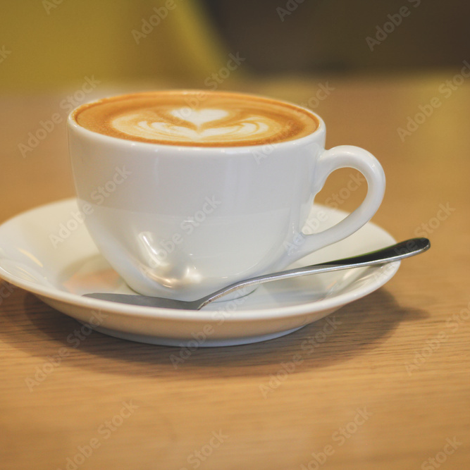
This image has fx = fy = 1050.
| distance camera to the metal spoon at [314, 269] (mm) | 391 |
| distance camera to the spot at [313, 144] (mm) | 384 |
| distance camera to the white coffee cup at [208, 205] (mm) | 367 |
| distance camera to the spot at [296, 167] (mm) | 380 |
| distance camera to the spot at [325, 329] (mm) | 381 |
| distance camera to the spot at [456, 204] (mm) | 530 |
